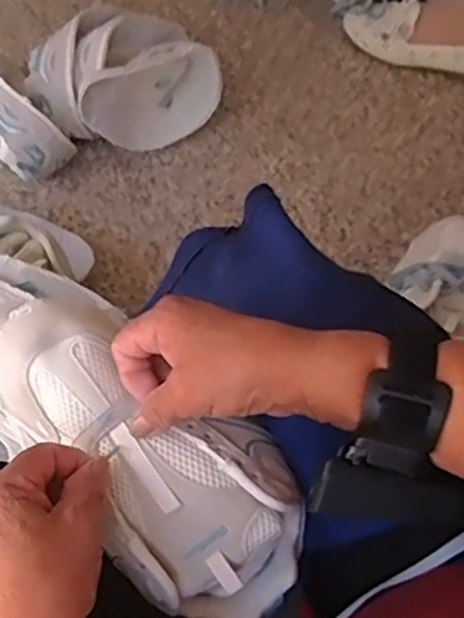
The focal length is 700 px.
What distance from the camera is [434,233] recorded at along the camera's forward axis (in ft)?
2.896

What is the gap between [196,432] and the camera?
1.301ft

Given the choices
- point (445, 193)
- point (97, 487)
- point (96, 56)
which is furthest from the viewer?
point (445, 193)

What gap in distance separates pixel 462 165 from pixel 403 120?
105mm

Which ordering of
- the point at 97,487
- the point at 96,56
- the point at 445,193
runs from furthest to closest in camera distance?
the point at 445,193 → the point at 96,56 → the point at 97,487

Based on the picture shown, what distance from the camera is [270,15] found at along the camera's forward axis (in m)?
1.138

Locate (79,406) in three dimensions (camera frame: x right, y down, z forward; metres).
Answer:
(-0.088, 0.057, 0.388)

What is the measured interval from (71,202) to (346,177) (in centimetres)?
38.2

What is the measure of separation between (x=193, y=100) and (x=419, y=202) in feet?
1.105

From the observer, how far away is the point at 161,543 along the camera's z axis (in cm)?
38.0

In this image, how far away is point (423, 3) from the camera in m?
1.104

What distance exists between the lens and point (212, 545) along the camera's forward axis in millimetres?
377

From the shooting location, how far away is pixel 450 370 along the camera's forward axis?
33.7cm

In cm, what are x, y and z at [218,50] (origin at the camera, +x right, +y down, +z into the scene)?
(-2.9, -37.6, 110.6)

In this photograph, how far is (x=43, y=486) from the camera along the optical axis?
0.331 meters

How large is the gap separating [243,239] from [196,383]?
0.585 feet

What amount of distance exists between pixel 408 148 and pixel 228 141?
249 mm

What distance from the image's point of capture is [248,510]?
38.1 centimetres

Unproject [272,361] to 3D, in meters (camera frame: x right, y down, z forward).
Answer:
(0.018, 0.027, 0.342)

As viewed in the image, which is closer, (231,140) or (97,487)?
(97,487)

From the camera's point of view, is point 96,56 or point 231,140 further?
point 231,140

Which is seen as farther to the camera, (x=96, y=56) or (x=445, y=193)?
(x=445, y=193)

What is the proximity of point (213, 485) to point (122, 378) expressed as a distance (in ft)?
0.262
